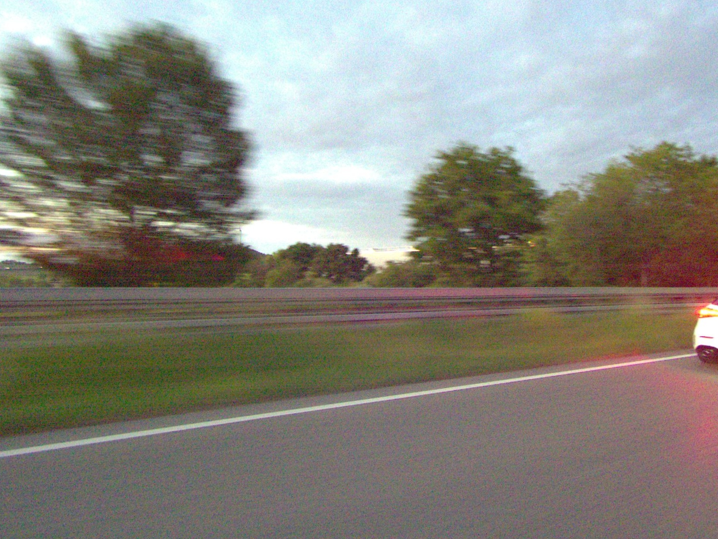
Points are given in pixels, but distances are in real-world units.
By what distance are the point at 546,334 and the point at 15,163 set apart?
17.7m

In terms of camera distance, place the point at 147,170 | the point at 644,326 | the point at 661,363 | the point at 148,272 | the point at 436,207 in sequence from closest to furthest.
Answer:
the point at 661,363
the point at 644,326
the point at 147,170
the point at 148,272
the point at 436,207

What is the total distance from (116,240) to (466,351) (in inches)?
623

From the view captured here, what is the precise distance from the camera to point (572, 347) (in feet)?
26.6

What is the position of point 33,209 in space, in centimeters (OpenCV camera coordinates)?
(-1314, -234, 1932)

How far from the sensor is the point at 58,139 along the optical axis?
15.9 m

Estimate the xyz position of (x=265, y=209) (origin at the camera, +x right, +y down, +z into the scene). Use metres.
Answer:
(-4.24, -2.59, 21.16)

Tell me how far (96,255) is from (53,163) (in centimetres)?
362

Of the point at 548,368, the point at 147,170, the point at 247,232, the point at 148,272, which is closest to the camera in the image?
the point at 548,368

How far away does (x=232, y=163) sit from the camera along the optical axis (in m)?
18.4

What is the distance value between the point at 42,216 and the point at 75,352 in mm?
14315

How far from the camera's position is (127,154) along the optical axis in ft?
54.2

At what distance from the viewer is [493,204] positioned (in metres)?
27.1

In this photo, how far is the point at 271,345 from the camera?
7124mm

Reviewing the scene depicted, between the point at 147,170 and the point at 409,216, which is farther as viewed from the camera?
the point at 409,216

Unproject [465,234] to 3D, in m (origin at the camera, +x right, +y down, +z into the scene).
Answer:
(6.39, -1.99, 27.05)

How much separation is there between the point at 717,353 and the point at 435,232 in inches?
860

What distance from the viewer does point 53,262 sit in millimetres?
17373

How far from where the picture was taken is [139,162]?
16784 millimetres

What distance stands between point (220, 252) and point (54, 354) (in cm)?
1541

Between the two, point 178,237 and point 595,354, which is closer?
point 595,354

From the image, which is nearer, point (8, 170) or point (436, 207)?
point (8, 170)

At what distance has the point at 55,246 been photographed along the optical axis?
57.0 feet
